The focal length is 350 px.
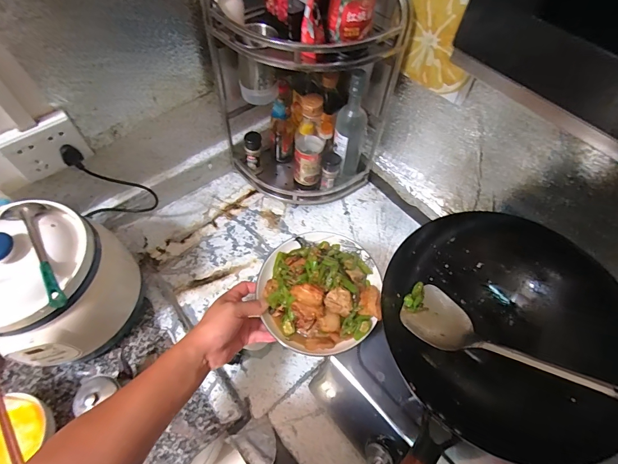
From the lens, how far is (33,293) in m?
0.48

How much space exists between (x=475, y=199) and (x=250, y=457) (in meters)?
0.60

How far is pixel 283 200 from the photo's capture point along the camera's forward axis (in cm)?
83.4

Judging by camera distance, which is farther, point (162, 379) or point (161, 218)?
point (161, 218)

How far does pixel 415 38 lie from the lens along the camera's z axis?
0.58 m

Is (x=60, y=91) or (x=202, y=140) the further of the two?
(x=202, y=140)

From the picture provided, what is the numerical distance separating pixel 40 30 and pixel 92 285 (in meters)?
0.36

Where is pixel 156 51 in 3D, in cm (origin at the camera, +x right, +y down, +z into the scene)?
(-25.3, -30.0, 58.5)

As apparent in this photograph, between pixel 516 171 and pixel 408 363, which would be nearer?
pixel 408 363

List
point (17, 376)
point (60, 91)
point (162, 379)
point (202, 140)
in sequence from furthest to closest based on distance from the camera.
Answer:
point (202, 140)
point (17, 376)
point (60, 91)
point (162, 379)

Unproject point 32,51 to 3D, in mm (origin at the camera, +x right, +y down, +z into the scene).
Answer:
(-375, -245, 477)

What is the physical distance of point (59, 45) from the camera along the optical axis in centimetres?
49.3

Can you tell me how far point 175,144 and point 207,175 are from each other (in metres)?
0.12

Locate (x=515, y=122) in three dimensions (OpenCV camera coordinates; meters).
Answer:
(0.311, -0.164, 0.530)

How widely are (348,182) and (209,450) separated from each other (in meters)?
0.80

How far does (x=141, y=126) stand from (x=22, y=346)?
15.94 inches

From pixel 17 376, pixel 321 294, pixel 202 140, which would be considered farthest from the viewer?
pixel 202 140

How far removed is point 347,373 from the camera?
0.54 metres

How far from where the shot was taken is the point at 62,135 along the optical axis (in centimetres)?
55.5

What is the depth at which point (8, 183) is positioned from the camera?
0.57 meters

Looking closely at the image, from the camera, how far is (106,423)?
1.140 ft

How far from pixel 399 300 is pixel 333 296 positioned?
0.329 feet

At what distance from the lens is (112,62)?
1.821ft
